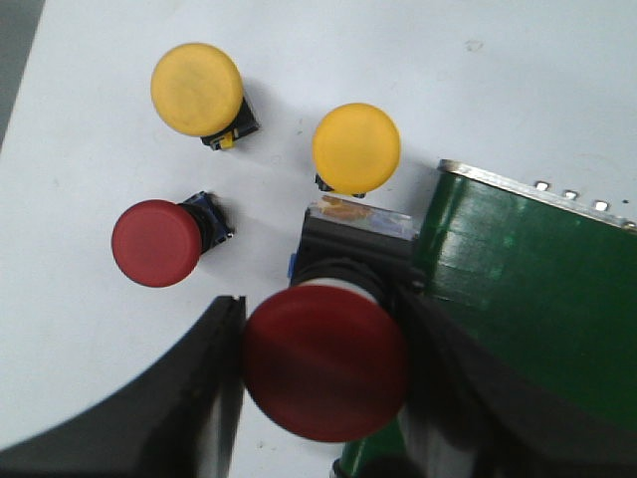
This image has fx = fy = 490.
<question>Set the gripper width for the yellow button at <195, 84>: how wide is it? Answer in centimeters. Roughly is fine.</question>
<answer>4cm</answer>
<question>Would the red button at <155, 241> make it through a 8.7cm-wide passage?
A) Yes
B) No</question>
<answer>A</answer>
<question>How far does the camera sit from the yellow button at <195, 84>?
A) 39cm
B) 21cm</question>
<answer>B</answer>
